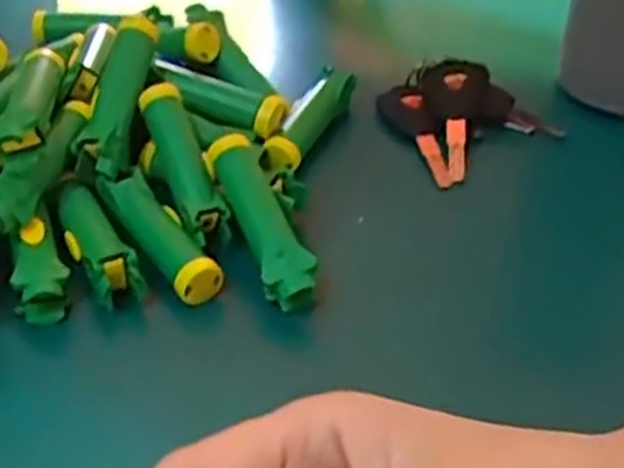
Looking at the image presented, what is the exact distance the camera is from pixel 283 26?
64.7cm

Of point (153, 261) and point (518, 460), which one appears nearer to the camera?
point (518, 460)

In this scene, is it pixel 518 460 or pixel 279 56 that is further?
pixel 279 56

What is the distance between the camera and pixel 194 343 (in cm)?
37.8

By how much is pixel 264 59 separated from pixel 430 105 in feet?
0.699

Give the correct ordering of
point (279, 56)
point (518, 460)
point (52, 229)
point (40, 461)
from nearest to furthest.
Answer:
point (518, 460)
point (40, 461)
point (52, 229)
point (279, 56)

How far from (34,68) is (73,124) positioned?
0.036 m

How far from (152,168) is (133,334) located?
0.276ft

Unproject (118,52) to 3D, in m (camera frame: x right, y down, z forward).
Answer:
(-0.089, -0.083, 0.414)

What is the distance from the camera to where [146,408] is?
36.7cm

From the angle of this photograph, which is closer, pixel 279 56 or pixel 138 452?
pixel 138 452

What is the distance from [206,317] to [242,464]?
172mm

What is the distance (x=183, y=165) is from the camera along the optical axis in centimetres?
39.8

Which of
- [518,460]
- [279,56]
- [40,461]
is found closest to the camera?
[518,460]

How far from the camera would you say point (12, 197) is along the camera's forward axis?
0.360 metres

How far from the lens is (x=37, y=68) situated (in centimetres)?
41.6

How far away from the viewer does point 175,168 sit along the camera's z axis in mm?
400

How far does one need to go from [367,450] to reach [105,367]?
0.184 metres

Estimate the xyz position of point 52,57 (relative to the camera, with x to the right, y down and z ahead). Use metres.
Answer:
(-0.121, -0.082, 0.418)

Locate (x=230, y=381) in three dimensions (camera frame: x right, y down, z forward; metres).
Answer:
(-0.034, 0.061, 0.377)

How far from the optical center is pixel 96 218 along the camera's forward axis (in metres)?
0.384

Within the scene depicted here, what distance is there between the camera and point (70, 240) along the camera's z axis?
0.377 meters

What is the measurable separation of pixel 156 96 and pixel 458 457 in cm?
26.2
